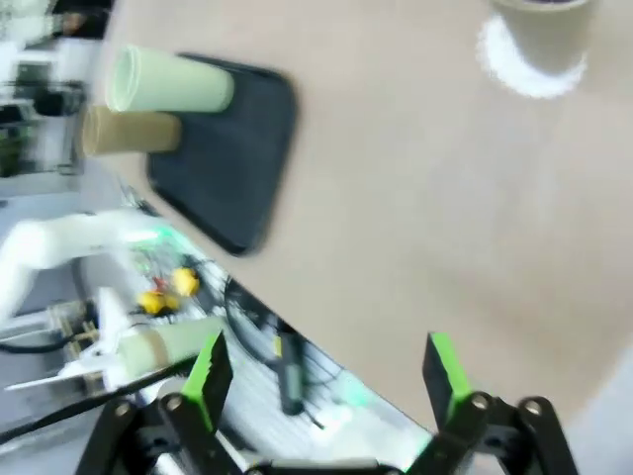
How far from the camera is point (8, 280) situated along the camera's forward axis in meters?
0.603

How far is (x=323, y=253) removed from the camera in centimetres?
42.4

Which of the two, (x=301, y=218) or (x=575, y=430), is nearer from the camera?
(x=575, y=430)

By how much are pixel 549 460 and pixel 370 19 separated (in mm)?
412

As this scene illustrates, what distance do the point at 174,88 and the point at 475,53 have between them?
34.9 centimetres

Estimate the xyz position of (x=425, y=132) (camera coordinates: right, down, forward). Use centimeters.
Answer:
(10.6, -11.6, 32.9)

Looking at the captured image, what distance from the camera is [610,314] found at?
24.0 centimetres

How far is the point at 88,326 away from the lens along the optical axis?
291.1cm

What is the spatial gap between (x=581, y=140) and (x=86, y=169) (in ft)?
13.501

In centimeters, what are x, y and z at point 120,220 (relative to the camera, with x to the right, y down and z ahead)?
(-52.0, -7.8, 84.0)

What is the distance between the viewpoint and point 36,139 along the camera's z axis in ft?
9.826

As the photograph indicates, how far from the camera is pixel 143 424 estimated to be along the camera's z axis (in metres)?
0.092

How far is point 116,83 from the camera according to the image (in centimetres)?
38.7

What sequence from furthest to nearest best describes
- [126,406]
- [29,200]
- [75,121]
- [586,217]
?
[75,121], [29,200], [586,217], [126,406]

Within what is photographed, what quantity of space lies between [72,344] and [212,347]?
332.3cm

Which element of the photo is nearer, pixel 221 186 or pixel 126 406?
pixel 126 406

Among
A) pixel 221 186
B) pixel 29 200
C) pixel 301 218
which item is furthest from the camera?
pixel 29 200

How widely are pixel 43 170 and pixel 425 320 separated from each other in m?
4.547

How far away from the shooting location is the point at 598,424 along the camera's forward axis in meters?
0.255

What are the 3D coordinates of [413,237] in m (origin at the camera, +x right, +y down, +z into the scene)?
(0.097, -0.012, 0.354)

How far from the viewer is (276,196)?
0.454m

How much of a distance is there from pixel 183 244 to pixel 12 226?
11.883ft

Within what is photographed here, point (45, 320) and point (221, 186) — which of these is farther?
point (45, 320)
